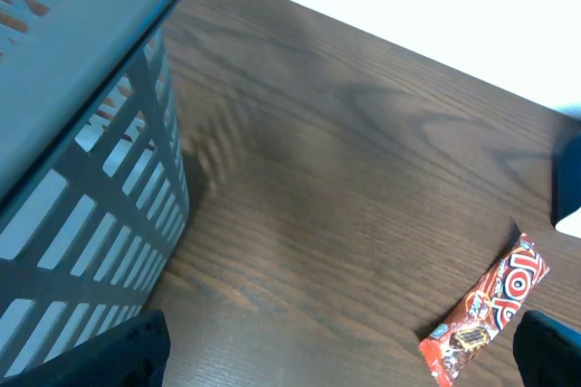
In which lateral direction, left or right, does the orange-edged packet @ (484, 312) sit relative to the gripper?
a. left
b. right
b
If the end effector travels 9 cm straight along where it's pointed, does it stop short of the orange-edged packet @ (484, 312)?
a. Yes
b. No
a
